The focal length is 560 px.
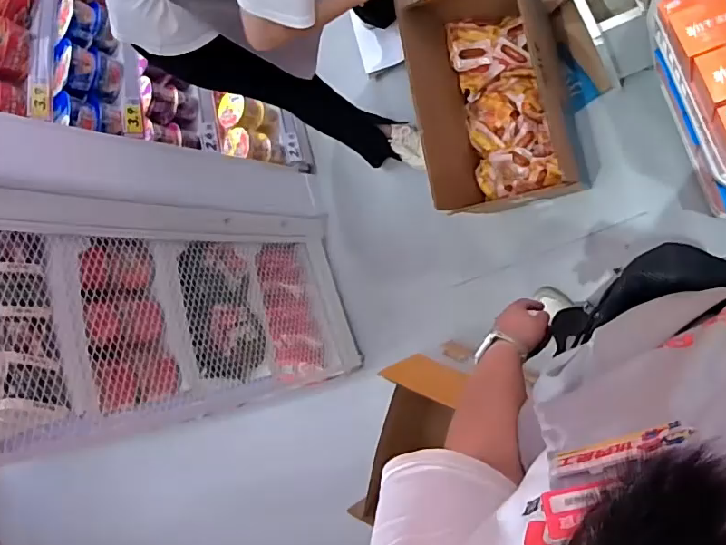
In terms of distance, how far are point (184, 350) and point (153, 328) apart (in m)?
0.094

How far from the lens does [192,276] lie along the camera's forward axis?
128.4cm

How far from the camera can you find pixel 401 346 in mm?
1656

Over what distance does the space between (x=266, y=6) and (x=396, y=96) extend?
0.930m

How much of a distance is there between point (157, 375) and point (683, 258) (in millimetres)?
989

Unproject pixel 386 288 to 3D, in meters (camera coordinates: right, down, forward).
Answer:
(0.069, 0.045, 1.672)

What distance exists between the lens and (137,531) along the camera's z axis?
2147 mm

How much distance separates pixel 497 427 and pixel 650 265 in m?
0.220

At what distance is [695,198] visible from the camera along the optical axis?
1227mm

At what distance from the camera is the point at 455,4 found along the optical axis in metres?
1.413

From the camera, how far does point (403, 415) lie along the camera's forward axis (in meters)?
1.204

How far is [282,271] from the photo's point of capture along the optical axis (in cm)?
160.6

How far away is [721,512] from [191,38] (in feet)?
3.473

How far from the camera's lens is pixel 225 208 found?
1.423 m

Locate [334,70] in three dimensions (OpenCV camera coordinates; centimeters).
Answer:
(-10.3, -57.9, 156.9)

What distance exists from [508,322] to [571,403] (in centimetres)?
38.5

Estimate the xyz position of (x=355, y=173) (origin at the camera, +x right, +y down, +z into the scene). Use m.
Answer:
(-0.027, -0.299, 1.695)

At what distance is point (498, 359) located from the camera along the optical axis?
61.8 cm
